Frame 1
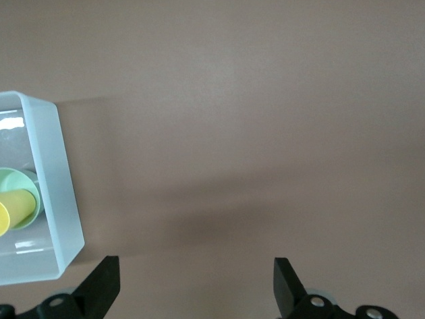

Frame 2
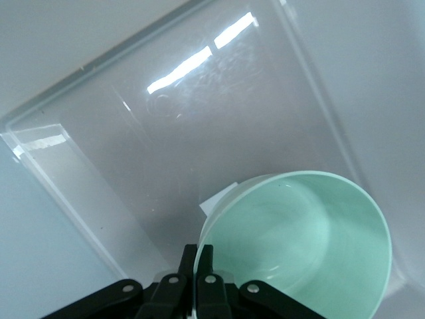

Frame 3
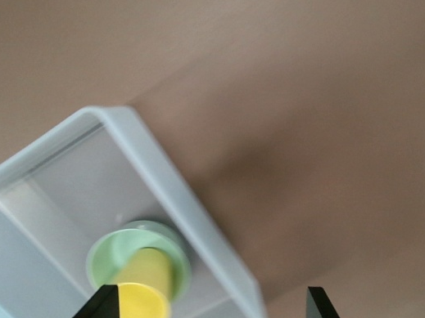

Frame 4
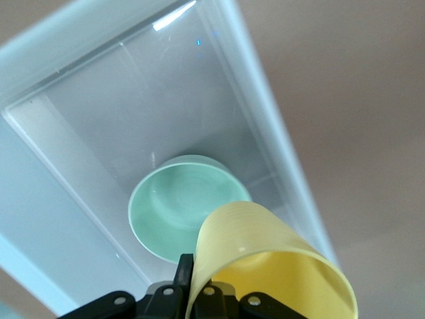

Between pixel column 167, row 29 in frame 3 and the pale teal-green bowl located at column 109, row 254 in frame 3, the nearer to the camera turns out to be pixel column 167, row 29 in frame 3.
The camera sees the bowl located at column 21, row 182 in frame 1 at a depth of 53.7 cm.
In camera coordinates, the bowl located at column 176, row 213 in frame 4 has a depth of 31.6 cm.
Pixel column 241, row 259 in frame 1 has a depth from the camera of 56.8 cm.
